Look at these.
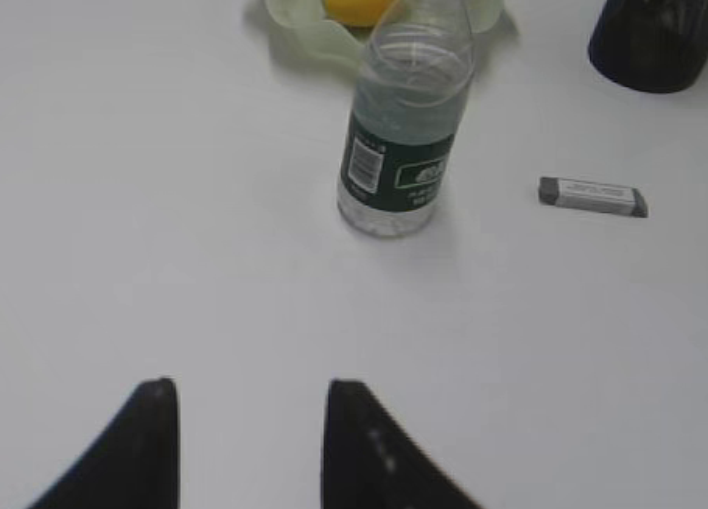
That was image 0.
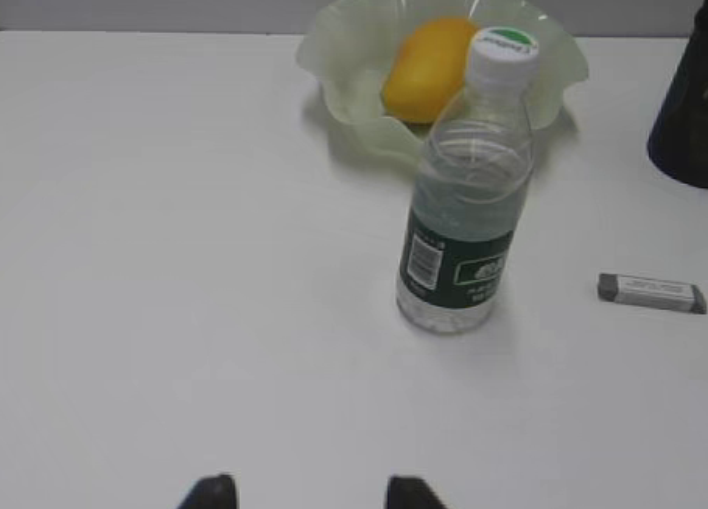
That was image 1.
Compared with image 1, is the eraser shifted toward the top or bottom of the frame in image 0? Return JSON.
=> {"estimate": "top"}
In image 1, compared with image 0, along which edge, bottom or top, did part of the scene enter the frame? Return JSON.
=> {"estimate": "top"}
